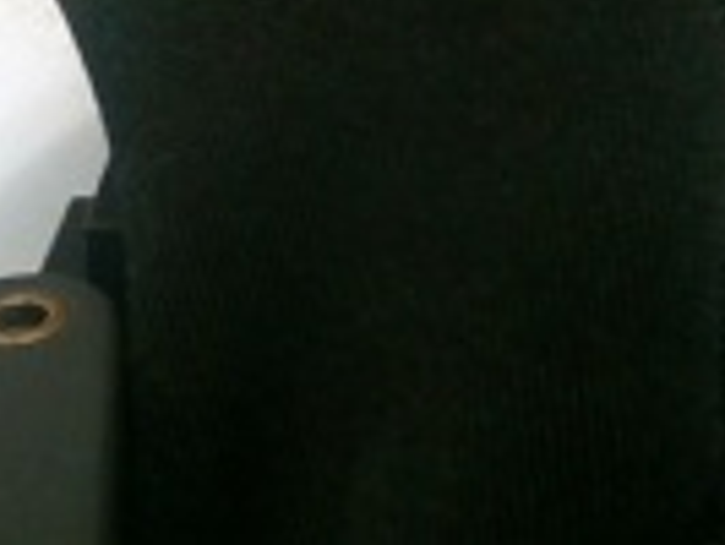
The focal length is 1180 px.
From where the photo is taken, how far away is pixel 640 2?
0.076m

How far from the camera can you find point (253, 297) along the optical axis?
0.079 metres

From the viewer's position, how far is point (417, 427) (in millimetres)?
75

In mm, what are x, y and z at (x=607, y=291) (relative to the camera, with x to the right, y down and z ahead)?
(15, 1, 75)

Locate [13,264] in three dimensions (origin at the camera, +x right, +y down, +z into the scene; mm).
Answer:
(-59, -2, 198)

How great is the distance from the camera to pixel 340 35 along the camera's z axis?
76 mm

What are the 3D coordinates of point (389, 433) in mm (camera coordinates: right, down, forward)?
(2, 10, 75)

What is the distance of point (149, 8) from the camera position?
0.079m

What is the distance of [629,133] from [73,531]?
0.136ft

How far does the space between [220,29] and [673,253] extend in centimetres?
3.3

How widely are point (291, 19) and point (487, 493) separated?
0.107 feet

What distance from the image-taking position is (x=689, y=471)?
0.075 meters

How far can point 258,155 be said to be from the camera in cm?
7.8

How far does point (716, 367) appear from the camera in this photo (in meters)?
0.077

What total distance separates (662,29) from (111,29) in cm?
3.7

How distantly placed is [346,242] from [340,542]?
0.74 inches

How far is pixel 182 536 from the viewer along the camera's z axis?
8.0cm
